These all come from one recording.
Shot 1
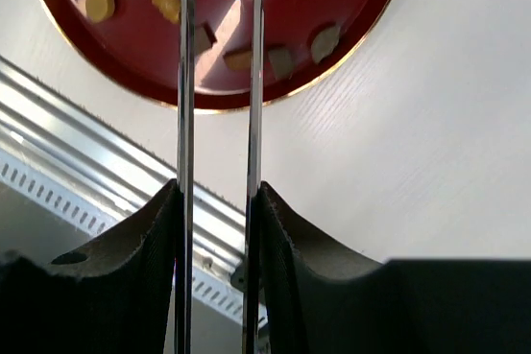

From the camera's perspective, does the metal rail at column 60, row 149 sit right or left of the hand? Left.
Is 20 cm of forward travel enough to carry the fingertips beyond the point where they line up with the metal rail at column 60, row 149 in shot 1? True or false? True.
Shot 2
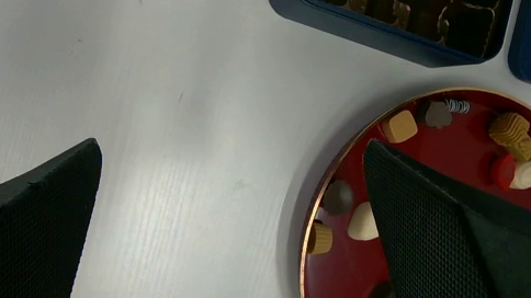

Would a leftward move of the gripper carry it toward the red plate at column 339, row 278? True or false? False.
